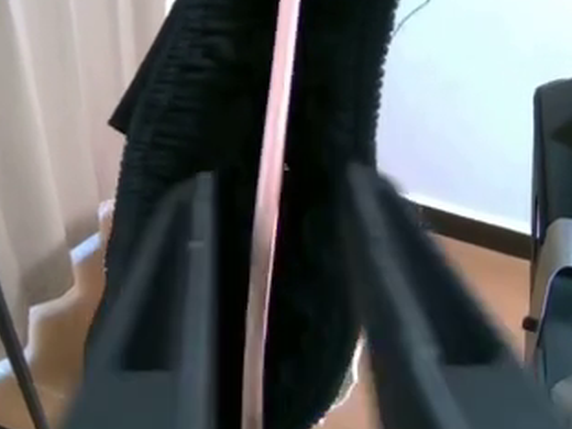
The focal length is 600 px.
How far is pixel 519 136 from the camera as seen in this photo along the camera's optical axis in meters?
1.46

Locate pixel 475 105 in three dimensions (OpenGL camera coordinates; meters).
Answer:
(0.441, 0.258, -1.438)

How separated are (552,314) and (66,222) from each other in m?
1.12

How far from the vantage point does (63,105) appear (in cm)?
112.0

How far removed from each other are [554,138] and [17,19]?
0.75 meters

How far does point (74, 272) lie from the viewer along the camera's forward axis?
1.45 meters

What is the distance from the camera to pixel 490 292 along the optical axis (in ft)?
5.30

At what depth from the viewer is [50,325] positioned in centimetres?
134.1

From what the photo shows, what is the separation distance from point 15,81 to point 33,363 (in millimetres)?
666

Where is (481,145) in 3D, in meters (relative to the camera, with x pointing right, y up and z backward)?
(0.475, 0.171, -1.505)

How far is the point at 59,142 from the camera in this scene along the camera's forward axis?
45.22 inches

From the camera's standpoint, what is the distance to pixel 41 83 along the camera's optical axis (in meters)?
1.01

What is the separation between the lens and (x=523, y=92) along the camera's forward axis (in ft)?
4.55

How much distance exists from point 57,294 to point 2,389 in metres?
0.24

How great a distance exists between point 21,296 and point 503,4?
1.19 m

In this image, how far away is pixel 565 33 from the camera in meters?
1.28

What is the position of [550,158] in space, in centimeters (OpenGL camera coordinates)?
(22.2, 4.8, -52.1)

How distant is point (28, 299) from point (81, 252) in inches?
8.38
